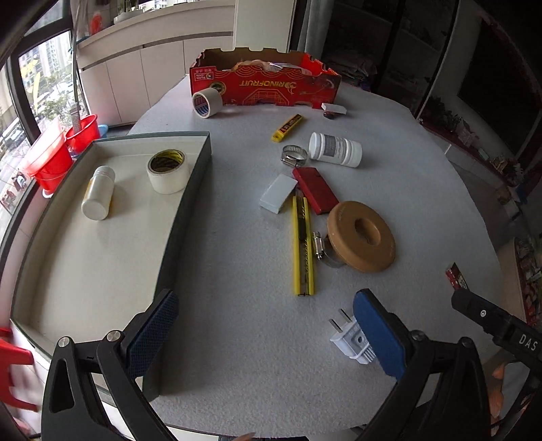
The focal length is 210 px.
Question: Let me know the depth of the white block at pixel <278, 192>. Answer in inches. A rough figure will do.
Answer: roughly 9 inches

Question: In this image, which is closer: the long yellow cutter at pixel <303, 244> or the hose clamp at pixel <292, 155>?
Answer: the long yellow cutter

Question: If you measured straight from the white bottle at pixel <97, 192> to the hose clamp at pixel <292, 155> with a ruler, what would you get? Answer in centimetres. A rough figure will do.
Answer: roughly 25 centimetres

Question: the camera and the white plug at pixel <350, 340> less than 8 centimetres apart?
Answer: no

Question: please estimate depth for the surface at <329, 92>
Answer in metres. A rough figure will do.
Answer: roughly 0.34 metres

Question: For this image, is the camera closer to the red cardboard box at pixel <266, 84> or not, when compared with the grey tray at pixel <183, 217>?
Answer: no

